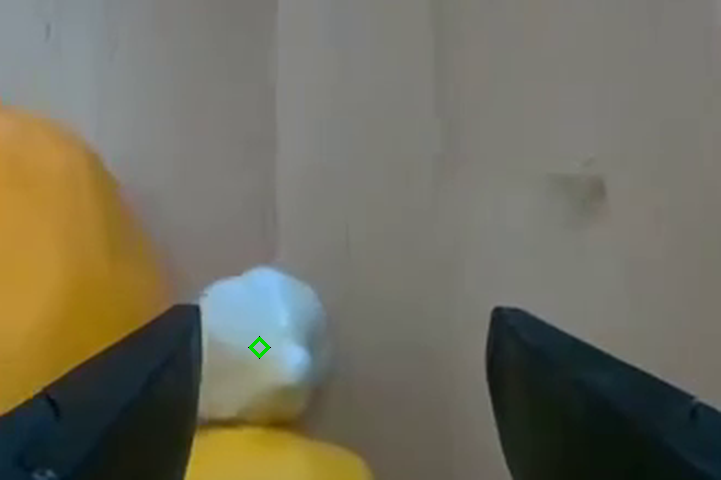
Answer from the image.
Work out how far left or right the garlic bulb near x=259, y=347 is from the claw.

left: 0.6in

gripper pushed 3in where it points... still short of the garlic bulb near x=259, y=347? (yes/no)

no

